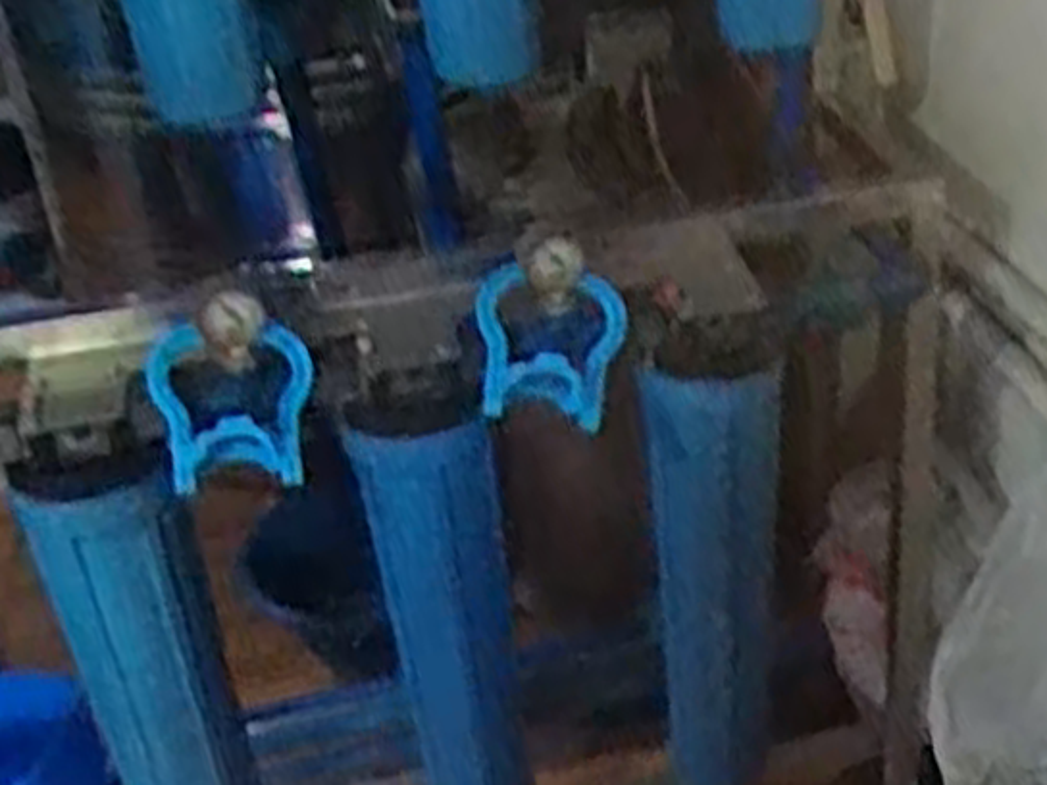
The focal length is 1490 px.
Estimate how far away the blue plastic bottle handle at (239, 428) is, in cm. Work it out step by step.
Opposite edges: (187, 323), (187, 497)
Real size ≈ 12.9 cm
Apparent size = 497 − 323 = 174 px
Distance from the camera = focal length × real size / apparent size = 1490 × 12.9 / 174 = 110.5 cm
